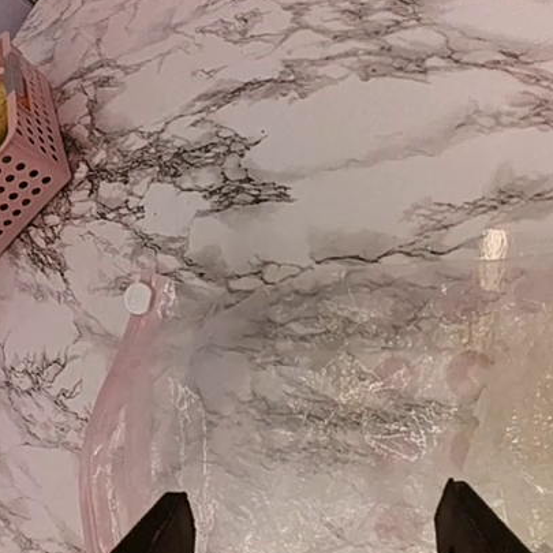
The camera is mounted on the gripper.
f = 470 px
> If you read the photo like a line of English text, does the basket at pixel (x=29, y=169) come before or after the middle?
before
> Does the small white round disc at pixel (x=138, y=295) appear somewhere other than right of the photo's centre?
yes
